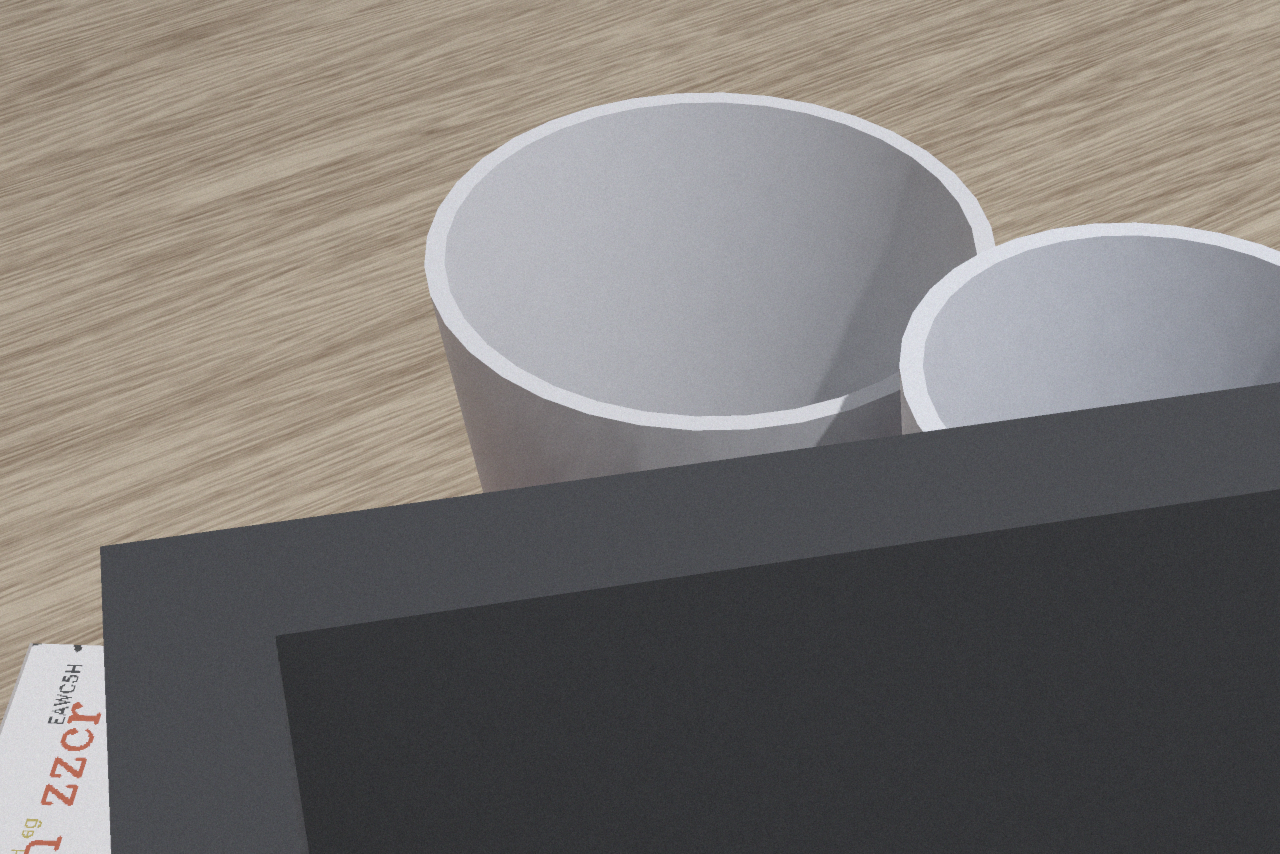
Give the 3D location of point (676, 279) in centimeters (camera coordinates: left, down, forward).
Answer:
(-0.6, -2.5, 40.6)

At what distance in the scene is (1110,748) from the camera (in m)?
0.214

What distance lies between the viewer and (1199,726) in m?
0.215

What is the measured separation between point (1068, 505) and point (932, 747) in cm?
2.7

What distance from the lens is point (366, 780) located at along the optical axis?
19.8cm

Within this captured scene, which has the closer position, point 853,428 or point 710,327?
point 853,428

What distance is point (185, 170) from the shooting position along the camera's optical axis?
5.847 ft

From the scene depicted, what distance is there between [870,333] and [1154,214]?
1.376m

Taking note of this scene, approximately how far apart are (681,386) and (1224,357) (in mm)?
113

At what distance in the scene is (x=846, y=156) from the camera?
0.386m

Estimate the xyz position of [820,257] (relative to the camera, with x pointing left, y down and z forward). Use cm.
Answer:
(-3.0, -2.8, 39.8)

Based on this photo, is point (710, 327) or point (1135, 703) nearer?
point (1135, 703)

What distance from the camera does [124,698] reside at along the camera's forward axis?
0.180 meters

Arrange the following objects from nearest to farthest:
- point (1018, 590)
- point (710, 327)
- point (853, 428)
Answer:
point (1018, 590), point (853, 428), point (710, 327)

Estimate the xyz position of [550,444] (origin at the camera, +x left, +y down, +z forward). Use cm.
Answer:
(1.3, 0.2, 33.9)

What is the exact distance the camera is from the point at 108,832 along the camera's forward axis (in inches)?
11.89

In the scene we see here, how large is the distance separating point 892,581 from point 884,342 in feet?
0.664

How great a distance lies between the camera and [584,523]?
0.195 meters

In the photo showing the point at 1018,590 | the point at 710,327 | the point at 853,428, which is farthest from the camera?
the point at 710,327

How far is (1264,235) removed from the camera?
1.703m

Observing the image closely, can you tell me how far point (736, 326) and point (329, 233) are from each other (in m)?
1.335

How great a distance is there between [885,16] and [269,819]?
5.975ft
